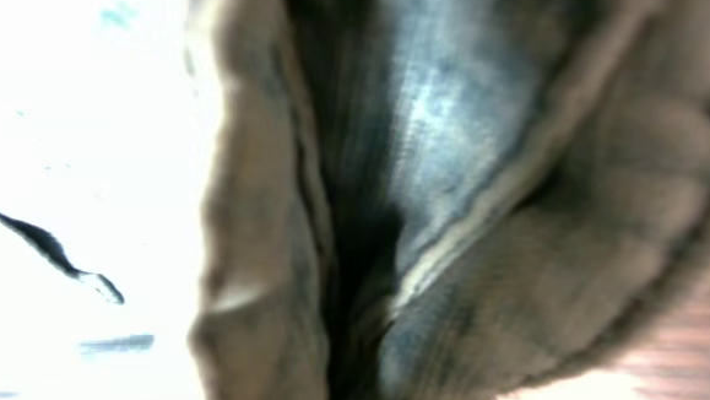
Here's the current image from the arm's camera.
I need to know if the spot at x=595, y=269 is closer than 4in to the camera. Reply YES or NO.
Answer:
YES
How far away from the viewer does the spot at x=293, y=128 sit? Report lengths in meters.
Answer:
0.078m
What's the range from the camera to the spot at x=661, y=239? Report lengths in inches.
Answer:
2.6in
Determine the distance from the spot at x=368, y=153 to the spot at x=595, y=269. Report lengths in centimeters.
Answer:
4.5cm
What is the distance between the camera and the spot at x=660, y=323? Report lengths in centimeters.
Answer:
7.3cm
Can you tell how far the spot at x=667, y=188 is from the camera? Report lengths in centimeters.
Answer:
6.4cm
